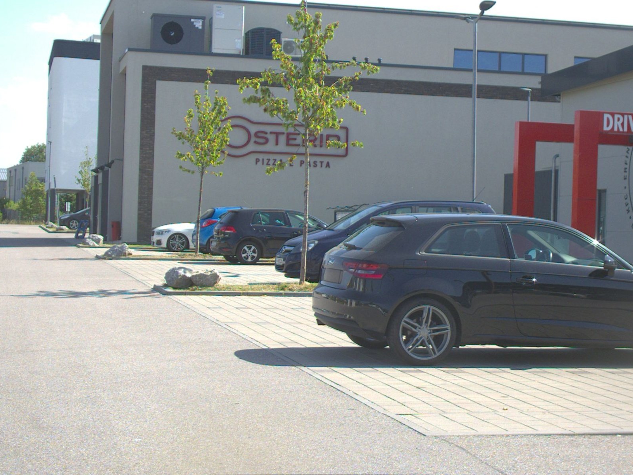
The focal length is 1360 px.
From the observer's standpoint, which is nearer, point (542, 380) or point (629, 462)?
point (629, 462)

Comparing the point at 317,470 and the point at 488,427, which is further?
the point at 488,427

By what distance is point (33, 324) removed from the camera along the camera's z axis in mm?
16795

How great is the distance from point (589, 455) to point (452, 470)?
1095 millimetres

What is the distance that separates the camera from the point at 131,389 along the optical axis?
11.0m

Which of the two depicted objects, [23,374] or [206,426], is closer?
[206,426]

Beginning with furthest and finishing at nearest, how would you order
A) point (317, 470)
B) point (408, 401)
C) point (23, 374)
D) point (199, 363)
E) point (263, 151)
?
point (263, 151) → point (199, 363) → point (23, 374) → point (408, 401) → point (317, 470)

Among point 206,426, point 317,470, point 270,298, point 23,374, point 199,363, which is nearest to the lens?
point 317,470

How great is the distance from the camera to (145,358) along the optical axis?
13250 millimetres

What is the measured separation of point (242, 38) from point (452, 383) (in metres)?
40.4

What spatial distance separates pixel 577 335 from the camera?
12.7 metres

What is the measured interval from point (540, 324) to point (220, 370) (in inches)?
119

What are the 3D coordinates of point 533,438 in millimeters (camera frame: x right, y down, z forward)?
(1391, 1284, 8715)

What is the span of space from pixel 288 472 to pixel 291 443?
3.43 feet

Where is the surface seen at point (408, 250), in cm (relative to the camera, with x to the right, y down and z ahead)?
(85, 12, 1247)

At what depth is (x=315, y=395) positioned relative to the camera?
1062 cm

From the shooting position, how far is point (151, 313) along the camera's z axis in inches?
725

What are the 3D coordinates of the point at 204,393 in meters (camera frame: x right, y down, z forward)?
(-0.88, 1.22, 10.67)

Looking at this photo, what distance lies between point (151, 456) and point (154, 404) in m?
2.18

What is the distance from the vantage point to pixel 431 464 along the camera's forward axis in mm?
7810

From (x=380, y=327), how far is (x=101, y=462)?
15.9 ft

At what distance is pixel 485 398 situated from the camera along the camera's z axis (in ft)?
35.5

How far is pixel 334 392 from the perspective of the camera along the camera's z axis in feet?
35.6
